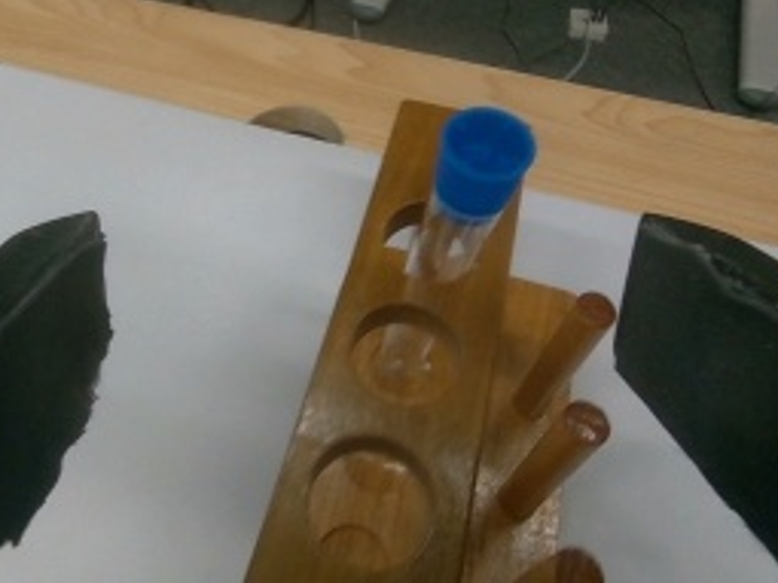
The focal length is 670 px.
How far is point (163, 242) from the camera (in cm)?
25.9
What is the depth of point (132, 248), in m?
0.257
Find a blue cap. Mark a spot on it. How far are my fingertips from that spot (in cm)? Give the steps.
Where the fingertips would meet: at (347, 254), depth ≈ 11.2 cm
Blue cap: at (486, 138), depth ≈ 11.8 cm
Ahead = object depth − fingertip depth = 11.8 − 11.2 = 0.6 cm
Right of the fingertips ≈ 2.5 cm
Down from the fingertips ≈ -2.0 cm
Distance = √(ahead² + right² + down²) = √(0.6² + 2.5² + (-2.0)²) = 3.3 cm
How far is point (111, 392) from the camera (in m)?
0.221
